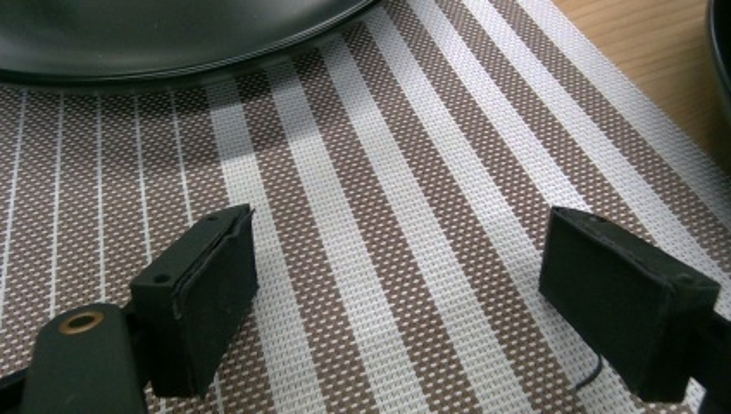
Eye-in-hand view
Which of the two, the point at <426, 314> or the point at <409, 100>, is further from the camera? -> point at <409, 100>
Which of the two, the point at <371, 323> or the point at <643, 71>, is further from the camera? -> point at <643, 71>
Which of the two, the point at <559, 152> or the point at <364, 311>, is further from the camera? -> point at <559, 152>
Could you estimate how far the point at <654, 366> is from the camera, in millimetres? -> 62
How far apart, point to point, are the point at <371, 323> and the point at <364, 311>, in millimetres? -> 4
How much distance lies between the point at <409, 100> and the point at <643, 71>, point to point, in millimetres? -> 93
